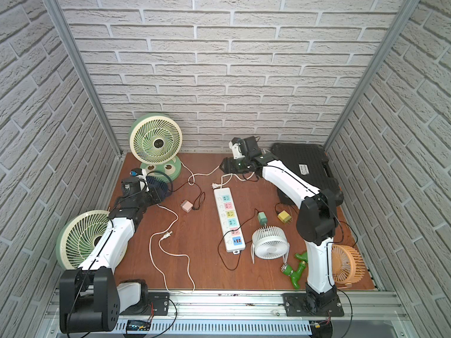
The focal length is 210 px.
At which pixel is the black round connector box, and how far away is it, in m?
(321, 331), 0.713 m
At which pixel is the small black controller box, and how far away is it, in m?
(132, 324), 0.735 m
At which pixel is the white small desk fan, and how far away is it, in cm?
(269, 242), 77.2 cm
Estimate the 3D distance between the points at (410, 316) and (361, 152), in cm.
62.7
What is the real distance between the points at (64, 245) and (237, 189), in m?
0.731
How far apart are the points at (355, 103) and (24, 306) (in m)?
1.469
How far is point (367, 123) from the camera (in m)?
0.923
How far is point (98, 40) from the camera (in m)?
0.818
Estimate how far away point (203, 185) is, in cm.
108.2
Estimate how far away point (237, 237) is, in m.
0.884
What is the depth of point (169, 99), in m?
1.008
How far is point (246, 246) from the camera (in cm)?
87.1
